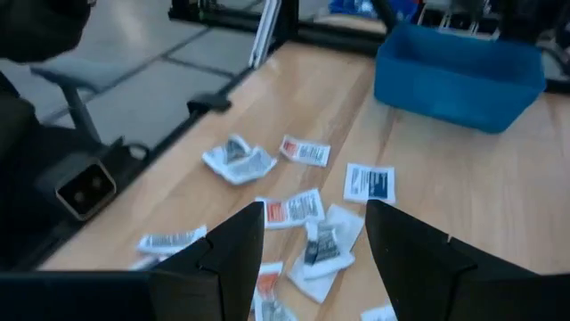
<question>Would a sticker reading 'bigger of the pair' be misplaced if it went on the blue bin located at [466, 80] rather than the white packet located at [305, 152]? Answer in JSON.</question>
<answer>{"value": "no"}</answer>
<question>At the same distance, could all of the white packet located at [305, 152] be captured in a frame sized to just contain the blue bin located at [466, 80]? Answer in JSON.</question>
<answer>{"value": "yes"}</answer>
